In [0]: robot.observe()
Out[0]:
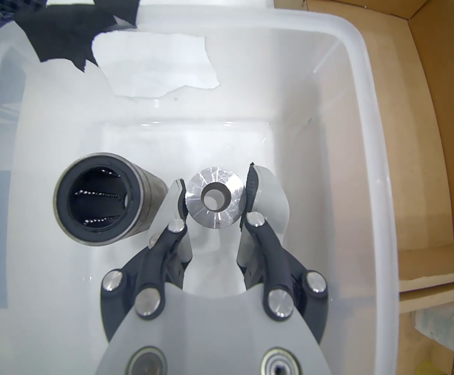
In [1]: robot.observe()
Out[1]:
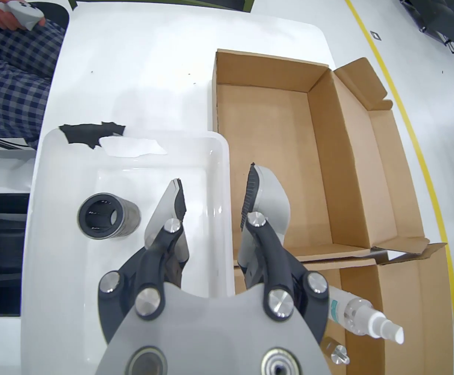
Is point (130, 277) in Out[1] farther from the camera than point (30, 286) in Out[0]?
nope

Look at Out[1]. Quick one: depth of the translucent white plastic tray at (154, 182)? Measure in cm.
about 27.4 cm

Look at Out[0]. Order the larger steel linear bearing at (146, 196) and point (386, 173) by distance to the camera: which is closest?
point (386, 173)

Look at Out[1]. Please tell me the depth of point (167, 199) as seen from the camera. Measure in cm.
about 10.3 cm

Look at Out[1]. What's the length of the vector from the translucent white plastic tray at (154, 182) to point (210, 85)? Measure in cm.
about 21.0 cm

